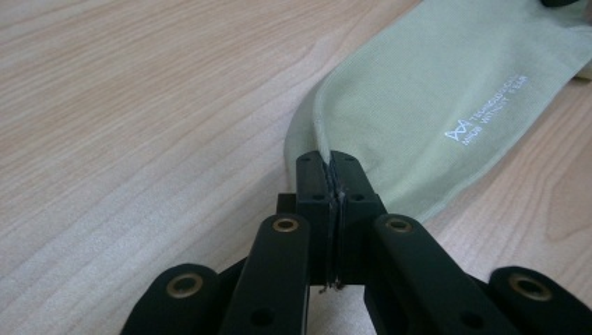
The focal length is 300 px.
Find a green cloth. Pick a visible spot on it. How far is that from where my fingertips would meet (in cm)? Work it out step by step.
Where the fingertips would meet: pixel (321, 187), depth ≈ 11.4 cm
Green cloth: pixel (430, 101), depth ≈ 12.2 cm
Ahead = object depth − fingertip depth = 12.2 − 11.4 = 0.8 cm
Right of the fingertips ≈ 4.5 cm
Down from the fingertips ≈ -3.4 cm
Distance = √(ahead² + right² + down²) = √(0.8² + 4.5² + (-3.4)²) = 5.7 cm
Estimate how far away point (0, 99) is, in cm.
12.0
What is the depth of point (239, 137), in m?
0.124
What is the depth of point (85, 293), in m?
0.098
